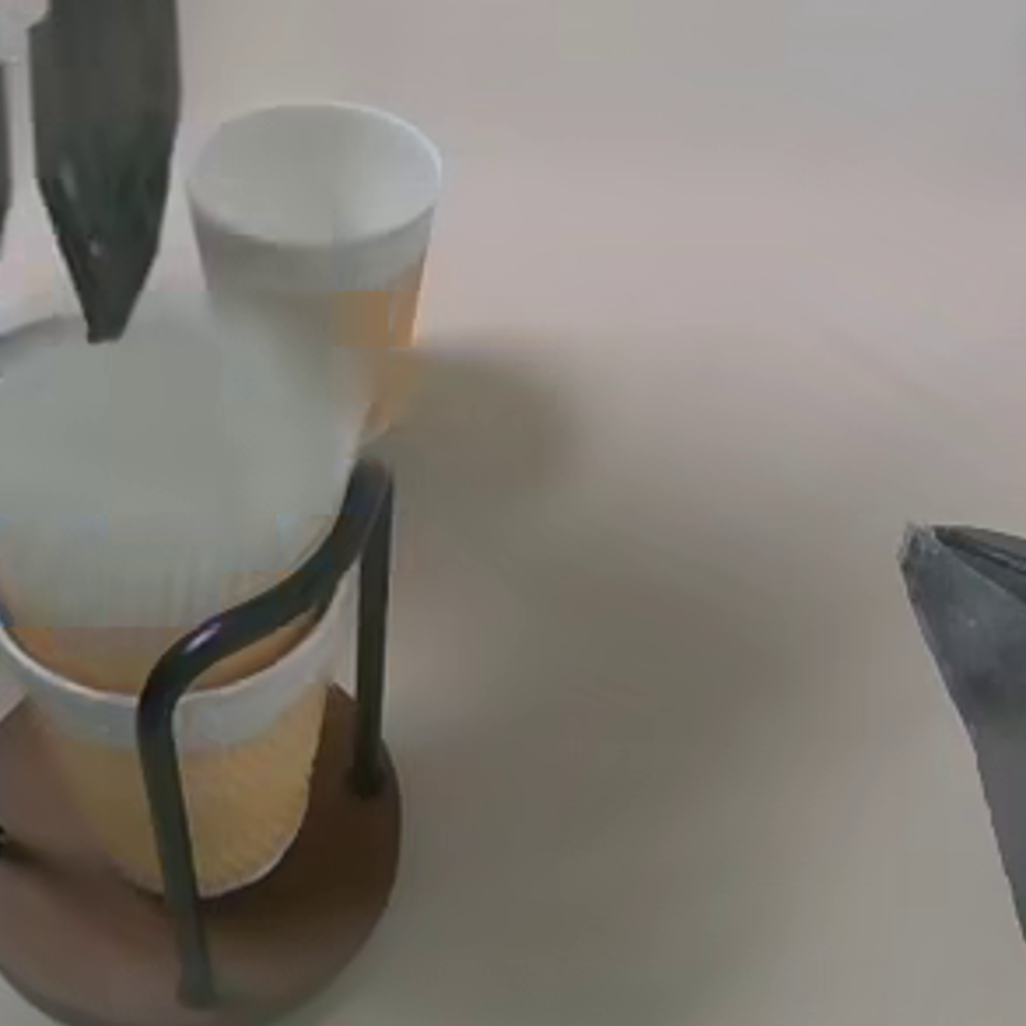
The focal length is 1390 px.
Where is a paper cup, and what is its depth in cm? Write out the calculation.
Position in the image: (313, 194)
Edges: (199, 244), (421, 278)
Apparent size = √((421 − 199)² + (278 − 244)²) = 225 px
Real size ≈ 6.3 cm
Distance from the camera = focal length × real size / apparent size = 1390 × 6.3 / 225 = 38.9 cm
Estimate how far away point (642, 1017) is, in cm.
27.9
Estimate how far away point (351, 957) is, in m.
0.284
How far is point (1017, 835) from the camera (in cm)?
8.7
